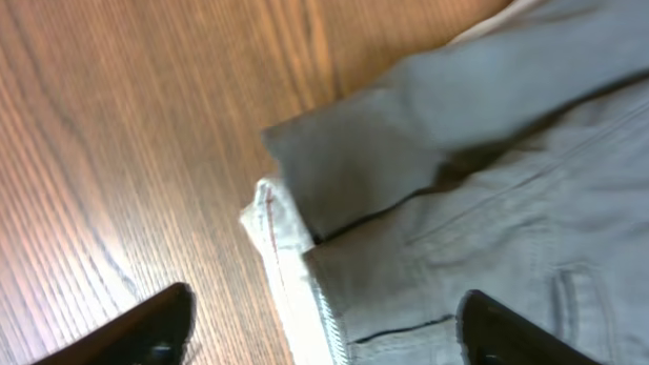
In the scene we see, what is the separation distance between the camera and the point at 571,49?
0.210m

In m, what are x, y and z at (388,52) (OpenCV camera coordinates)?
(0.040, -0.082, 0.213)

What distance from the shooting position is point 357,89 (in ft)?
0.699

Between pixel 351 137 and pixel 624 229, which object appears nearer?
pixel 351 137

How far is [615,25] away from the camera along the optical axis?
21.1cm

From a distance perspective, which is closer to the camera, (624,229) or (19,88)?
(19,88)

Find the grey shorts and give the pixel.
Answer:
(497, 171)

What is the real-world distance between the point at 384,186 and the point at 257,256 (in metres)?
0.090

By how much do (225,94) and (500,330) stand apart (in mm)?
188

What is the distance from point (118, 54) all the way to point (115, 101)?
0.028 m

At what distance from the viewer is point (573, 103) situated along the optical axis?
8.60 inches

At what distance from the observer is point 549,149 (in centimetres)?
21.2

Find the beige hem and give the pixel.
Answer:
[281, 244]

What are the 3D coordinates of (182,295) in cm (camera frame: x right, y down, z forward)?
(-3.7, 2.9, 9.0)

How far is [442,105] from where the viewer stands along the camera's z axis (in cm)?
20.8

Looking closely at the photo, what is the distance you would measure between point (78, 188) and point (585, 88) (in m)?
0.326

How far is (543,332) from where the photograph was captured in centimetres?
6.7

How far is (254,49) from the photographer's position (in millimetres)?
209
